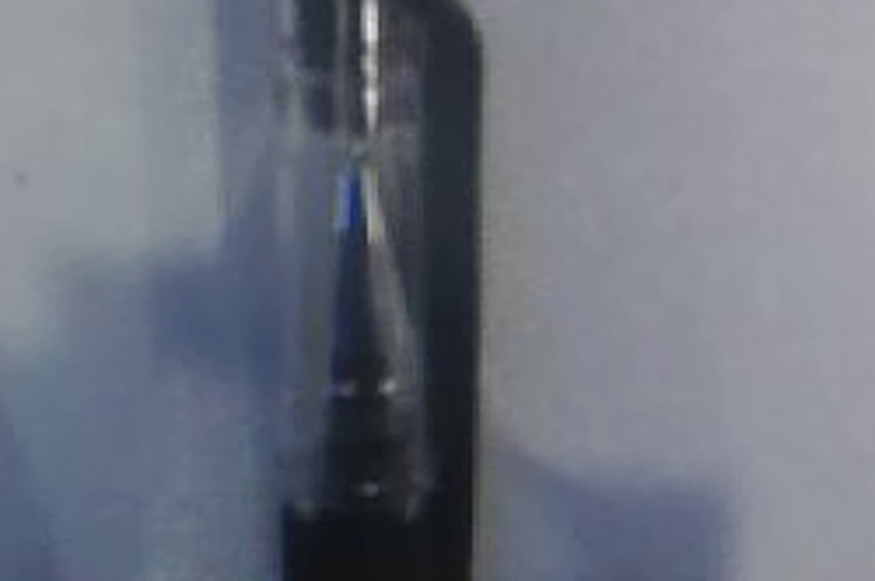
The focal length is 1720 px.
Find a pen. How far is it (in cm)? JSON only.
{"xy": [376, 47], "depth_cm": 9.8}
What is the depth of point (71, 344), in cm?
10.8
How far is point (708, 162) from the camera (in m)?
0.109
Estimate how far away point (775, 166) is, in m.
0.109
